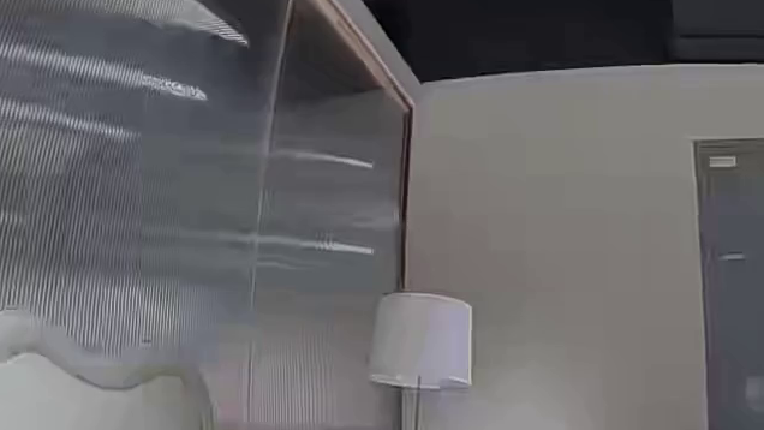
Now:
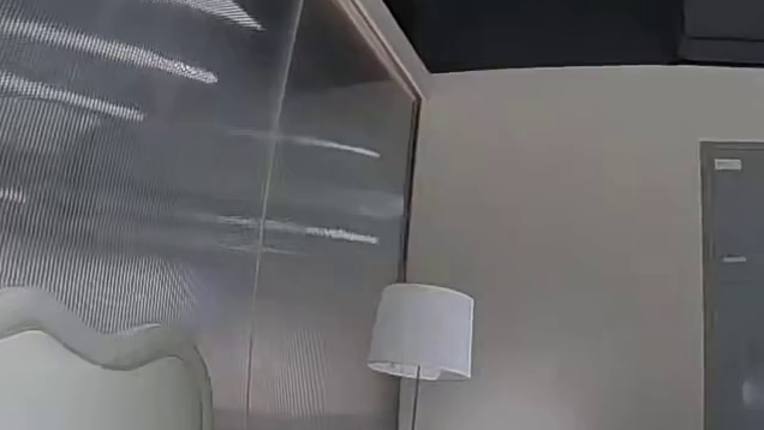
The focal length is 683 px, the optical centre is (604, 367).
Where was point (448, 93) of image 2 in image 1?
[440, 101]
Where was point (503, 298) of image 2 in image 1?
[503, 303]
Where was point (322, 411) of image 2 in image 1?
[325, 424]
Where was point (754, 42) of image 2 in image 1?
[744, 38]
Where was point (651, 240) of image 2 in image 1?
[648, 241]
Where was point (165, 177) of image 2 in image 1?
[157, 195]
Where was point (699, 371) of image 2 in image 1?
[702, 370]
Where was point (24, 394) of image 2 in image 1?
[22, 417]
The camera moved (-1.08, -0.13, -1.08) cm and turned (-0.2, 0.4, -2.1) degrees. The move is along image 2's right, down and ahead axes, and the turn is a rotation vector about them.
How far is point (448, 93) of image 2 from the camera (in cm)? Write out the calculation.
Match in image 1: (440, 101)
Lens distortion: too large to triangulate
Depth ≈ 321.4 cm
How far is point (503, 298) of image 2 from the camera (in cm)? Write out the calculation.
Match in image 1: (503, 303)
Lens distortion: small
Without the rotation = (503, 303) rotated by (0.2, -0.4, 2.1) degrees = (501, 297)
Shift in x = 501 - 503 = -2 px, too small to triangulate
Depth ≈ 305.7 cm
